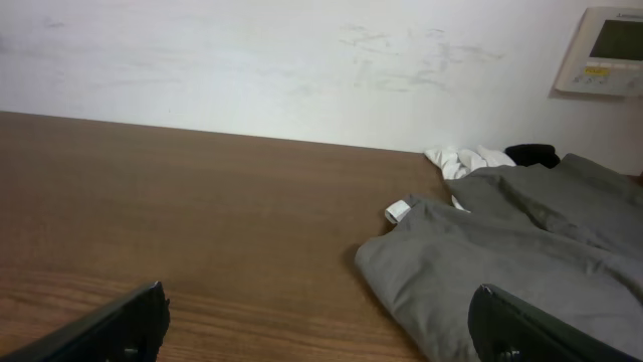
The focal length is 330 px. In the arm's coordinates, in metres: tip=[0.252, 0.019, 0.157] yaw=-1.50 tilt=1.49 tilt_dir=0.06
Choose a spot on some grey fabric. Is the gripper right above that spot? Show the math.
Grey fabric: at (568, 266)
Going straight down, the gripper lands: below the image
Gap right in the image ≈ 0.243 m
Gap up in the image ≈ 0.161 m
Image right, in the arm's axes = (cos(yaw), sin(yaw)) = (cos(-1.50), sin(-1.50)) = (0.071, -0.997)
Image up, in the arm's axes = (-sin(yaw), cos(yaw)) = (0.997, 0.071)
Move = gap right * image right + gap up * image up = 0.243 * (0.071, -0.997) + 0.161 * (0.997, 0.071) = (0.178, -0.231) m
Goal = tip + move = (0.252, 0.019) + (0.178, -0.231) = (0.430, -0.212) m
Length of the move = sqrt(0.178^2 + (-0.231)^2) = 0.292 m
Lined up (within 0.02 m)? 0.292 >= 0.02, so no
